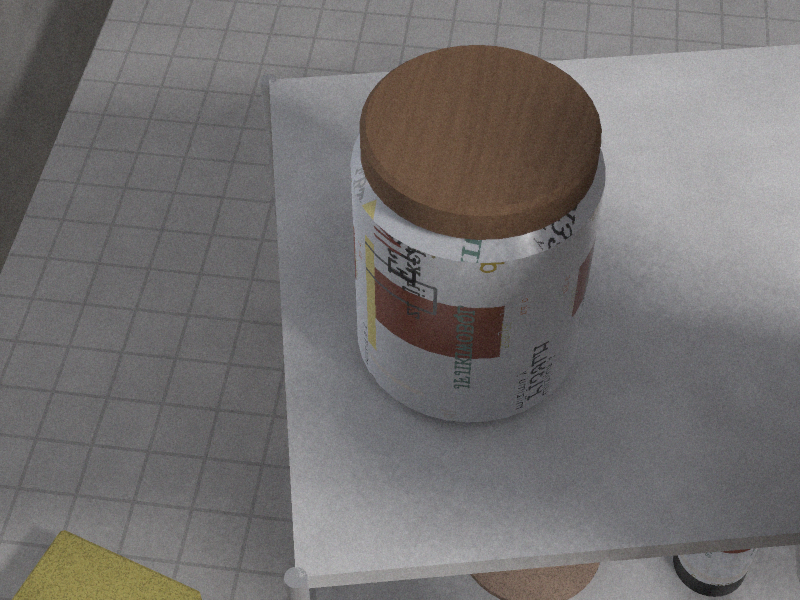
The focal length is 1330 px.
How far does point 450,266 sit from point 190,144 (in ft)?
2.151

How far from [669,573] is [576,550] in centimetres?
36.3

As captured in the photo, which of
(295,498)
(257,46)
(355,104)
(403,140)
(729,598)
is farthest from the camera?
(257,46)

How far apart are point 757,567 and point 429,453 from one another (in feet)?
1.289

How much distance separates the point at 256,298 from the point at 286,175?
379 millimetres

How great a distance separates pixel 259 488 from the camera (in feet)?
2.792

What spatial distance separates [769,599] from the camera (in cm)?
79.4

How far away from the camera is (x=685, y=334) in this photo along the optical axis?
523mm

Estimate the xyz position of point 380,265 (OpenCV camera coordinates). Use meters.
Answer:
(-0.006, -0.011, 0.443)

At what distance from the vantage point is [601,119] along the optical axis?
59.7cm

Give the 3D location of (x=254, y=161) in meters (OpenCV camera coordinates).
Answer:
(-0.113, -0.107, 1.031)

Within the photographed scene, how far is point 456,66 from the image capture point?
0.445m

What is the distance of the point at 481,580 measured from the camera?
31.37 inches

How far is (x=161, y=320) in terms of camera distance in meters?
0.935

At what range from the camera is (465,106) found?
0.433 m

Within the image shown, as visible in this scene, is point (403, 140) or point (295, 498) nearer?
point (403, 140)

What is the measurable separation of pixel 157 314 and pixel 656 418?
516 mm

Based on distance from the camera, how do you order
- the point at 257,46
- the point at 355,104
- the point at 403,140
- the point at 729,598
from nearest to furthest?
the point at 403,140, the point at 355,104, the point at 729,598, the point at 257,46

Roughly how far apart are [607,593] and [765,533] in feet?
1.118

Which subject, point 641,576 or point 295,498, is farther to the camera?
point 641,576

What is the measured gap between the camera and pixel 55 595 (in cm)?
76.3

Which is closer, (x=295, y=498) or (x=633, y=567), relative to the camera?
(x=295, y=498)

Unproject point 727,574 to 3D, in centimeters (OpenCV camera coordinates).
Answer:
(19.0, 15.9, 77.2)
